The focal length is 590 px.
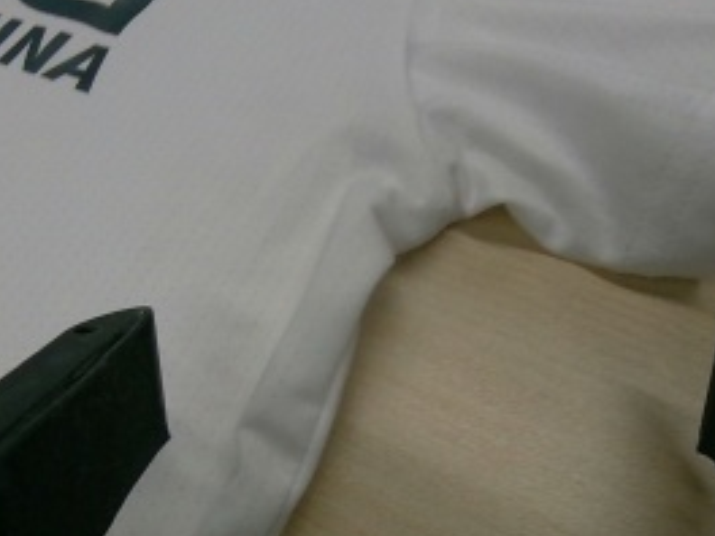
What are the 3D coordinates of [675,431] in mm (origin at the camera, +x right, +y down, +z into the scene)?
(60, 31, 108)

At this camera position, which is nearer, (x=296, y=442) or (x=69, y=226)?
(x=296, y=442)

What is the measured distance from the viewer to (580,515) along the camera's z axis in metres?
0.103

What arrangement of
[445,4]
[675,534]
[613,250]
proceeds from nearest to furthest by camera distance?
[675,534], [613,250], [445,4]

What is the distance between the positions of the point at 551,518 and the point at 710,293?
5.9 centimetres

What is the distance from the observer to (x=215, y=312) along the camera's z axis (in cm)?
12.6

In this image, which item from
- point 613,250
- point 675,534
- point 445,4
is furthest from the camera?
point 445,4

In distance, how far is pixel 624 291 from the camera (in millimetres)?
123

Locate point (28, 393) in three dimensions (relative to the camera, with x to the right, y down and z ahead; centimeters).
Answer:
(-3.5, 1.4, 6.3)

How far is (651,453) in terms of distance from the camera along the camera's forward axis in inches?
4.20

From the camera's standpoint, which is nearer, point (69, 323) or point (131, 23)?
point (69, 323)

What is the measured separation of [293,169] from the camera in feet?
0.464

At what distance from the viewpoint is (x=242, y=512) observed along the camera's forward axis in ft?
0.313

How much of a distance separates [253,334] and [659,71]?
119mm

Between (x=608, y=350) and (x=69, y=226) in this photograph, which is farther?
(x=69, y=226)

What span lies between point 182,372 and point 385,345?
0.138 ft

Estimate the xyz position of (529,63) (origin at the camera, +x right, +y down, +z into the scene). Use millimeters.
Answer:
(39, -47, 135)

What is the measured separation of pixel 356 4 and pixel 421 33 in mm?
22

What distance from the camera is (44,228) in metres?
0.141

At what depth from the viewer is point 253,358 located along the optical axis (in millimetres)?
120

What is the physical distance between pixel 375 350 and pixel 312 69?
0.260 ft

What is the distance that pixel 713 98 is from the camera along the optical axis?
0.109 meters

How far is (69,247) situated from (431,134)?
0.290 feet
